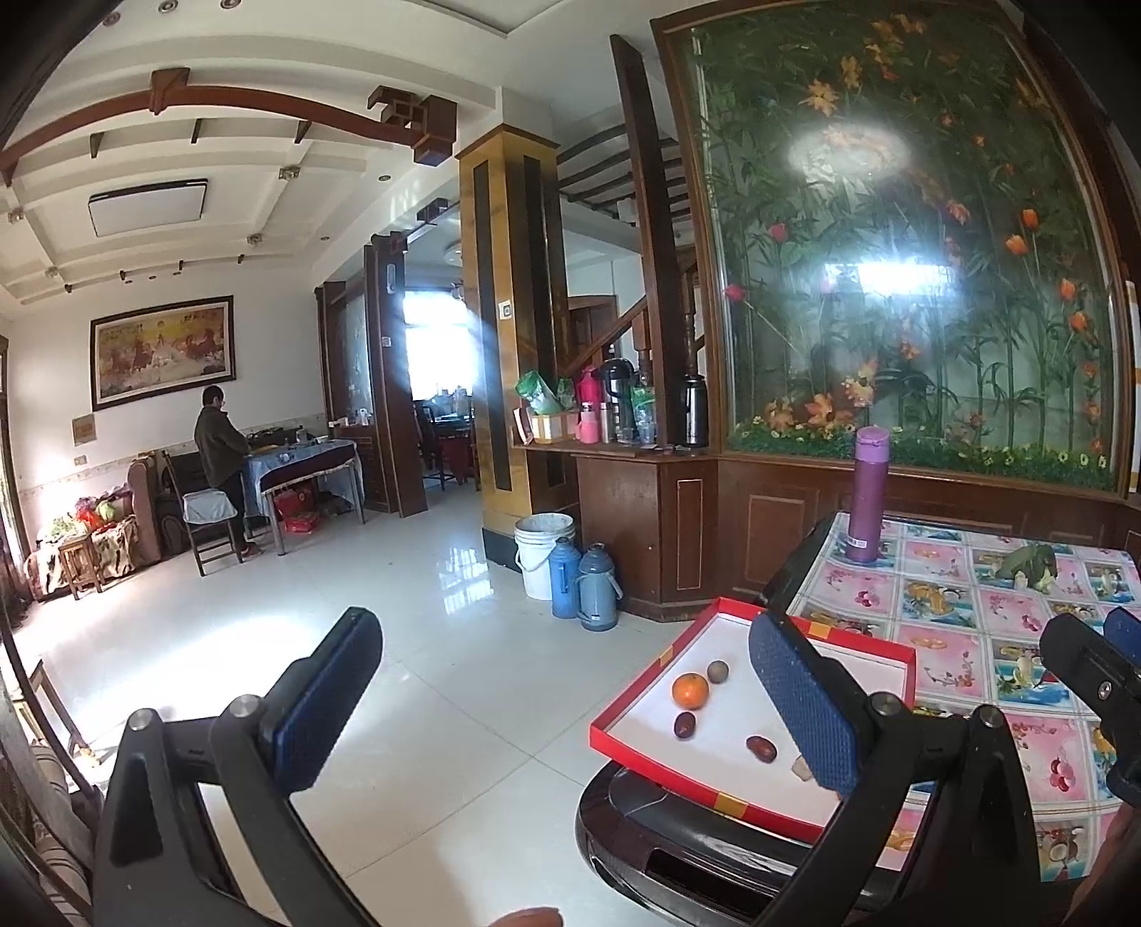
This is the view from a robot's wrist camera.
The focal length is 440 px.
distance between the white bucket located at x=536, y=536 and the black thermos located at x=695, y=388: 0.965 metres.
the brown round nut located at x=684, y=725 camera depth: 0.322 metres.
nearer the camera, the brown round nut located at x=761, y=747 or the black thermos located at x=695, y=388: The brown round nut.
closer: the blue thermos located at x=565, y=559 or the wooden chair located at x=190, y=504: The blue thermos.
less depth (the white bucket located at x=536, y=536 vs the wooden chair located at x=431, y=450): The white bucket.
